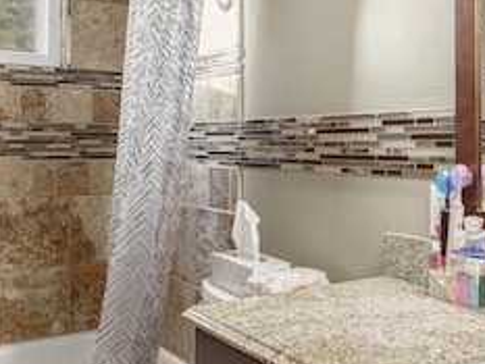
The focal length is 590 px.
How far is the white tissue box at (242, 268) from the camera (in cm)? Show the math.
Edges: (211, 257), (290, 266)
True span ≈ 23.7 cm
Apparent span = sqrt((290 - 211)^2 + (266 - 257)^2) = 80 px
Depth = focal length * true span / apparent span = 590 * 23.7 / 80 = 174.8 cm
